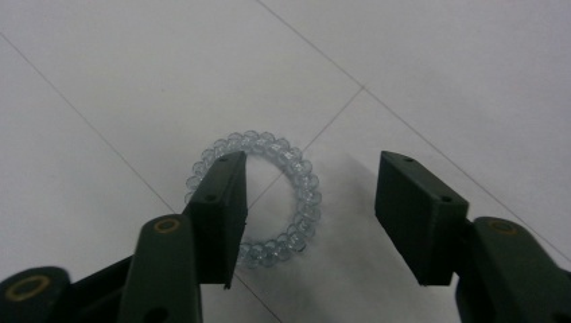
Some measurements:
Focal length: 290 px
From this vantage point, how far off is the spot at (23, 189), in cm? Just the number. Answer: 13
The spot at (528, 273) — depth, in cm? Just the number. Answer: 5
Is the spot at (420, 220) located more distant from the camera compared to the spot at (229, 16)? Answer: no
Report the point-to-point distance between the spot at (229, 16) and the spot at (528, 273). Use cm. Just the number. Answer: 14
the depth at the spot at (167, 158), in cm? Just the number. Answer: 13
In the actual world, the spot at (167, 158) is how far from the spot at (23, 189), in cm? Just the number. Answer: 7
